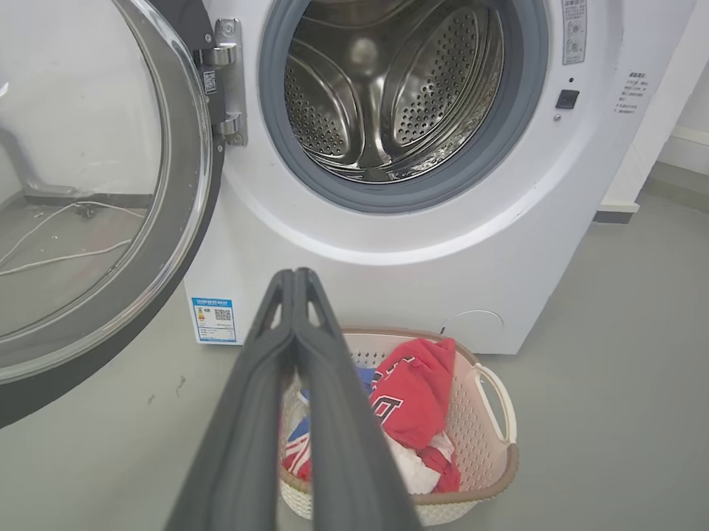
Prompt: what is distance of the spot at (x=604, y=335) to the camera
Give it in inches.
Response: The camera is 33.3 in from the spot at (x=604, y=335).

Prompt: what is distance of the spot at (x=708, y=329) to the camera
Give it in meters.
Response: Around 0.898 m.

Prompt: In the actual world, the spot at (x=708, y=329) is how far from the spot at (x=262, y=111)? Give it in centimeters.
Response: My estimate is 109.8 cm.

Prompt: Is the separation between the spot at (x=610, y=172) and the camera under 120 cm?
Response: Yes

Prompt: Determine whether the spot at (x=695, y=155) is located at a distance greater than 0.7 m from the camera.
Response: Yes

